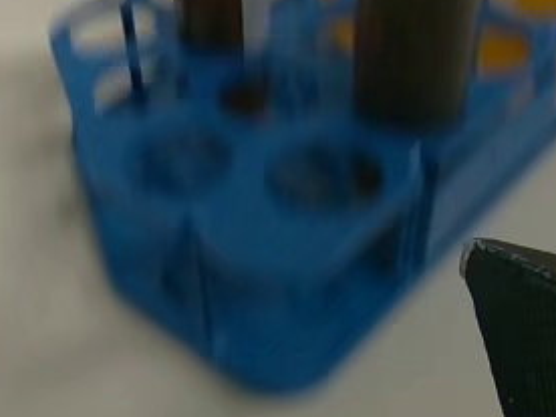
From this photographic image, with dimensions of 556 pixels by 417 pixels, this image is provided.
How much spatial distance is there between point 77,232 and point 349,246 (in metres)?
0.10

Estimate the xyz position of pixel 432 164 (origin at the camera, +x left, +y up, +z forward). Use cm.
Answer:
(-3.5, 1.0, 19.3)

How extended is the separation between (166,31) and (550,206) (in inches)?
4.81

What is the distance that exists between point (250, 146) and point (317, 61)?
0.142 feet

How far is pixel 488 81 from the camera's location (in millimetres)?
212

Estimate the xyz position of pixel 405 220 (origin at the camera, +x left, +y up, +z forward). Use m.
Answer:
(-0.030, -0.003, 0.199)

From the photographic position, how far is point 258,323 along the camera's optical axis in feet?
0.68

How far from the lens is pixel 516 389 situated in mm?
97

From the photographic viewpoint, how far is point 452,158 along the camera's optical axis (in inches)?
7.79

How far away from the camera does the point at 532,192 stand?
250 mm

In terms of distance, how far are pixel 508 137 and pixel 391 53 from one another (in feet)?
0.19

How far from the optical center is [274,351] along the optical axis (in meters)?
0.20

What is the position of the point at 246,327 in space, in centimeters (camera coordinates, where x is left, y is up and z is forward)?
(0.8, -3.0, 20.6)

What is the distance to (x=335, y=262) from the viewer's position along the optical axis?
0.17 m

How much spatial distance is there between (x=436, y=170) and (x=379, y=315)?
41 mm

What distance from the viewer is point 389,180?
0.612ft

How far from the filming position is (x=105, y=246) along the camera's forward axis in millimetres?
228
